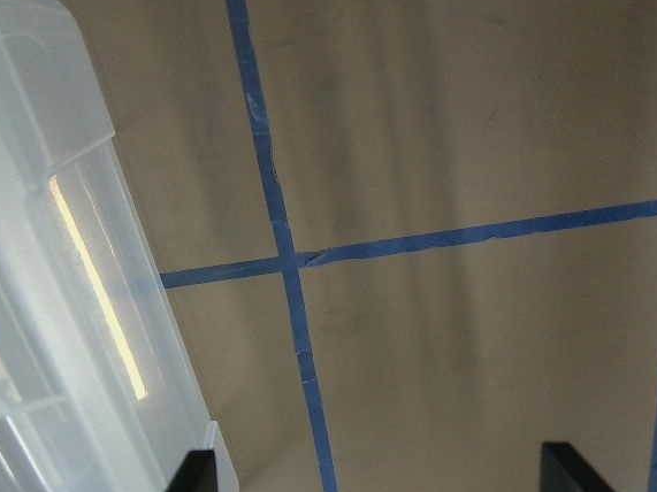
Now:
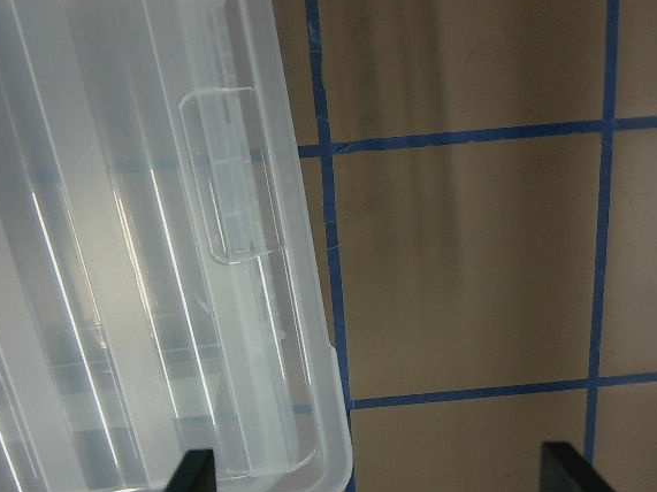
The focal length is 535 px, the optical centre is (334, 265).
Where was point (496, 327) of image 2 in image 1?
[529, 456]
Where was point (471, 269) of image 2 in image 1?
[495, 394]
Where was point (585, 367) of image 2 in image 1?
[643, 491]
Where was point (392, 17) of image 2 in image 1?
[371, 77]
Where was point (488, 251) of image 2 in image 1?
[518, 371]
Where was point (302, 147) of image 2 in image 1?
[253, 263]
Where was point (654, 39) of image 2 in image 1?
out of view
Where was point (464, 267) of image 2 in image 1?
[486, 392]
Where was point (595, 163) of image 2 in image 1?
out of view
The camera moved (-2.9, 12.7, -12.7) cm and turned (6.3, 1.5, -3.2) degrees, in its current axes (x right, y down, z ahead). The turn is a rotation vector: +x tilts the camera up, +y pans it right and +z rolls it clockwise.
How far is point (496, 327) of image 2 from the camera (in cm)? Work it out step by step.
Match in image 1: (529, 456)
Lens distortion: small
Without the rotation = (529, 456) rotated by (-6.3, -1.5, 3.2) degrees = (509, 534)
Shift in y = 534 - 327 = 207 px
Pixels from centre = 534 - 265 = 269 px
Depth = (focal length * move down - pixels from centre * move ahead) / shift = (535 * 12.7 - 269 * (-12.7)) / 207 = (6794.5 - (-3416.3)) / 207 = 10210.8 / 207 = 49.3 cm
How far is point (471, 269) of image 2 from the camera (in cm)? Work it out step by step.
Match in image 1: (495, 394)
Lens distortion: small
Without the rotation = (495, 394) rotated by (-6.3, -1.5, 3.2) degrees = (476, 466)
Shift in y = 466 - 269 = 197 px
Pixels from centre = 466 - 265 = 201 px
Depth = (focal length * move down - pixels from centre * move ahead) / shift = (535 * 12.7 - 201 * (-12.7)) / 197 = (6794.5 - (-2552.7)) / 197 = 9347.2 / 197 = 47.4 cm
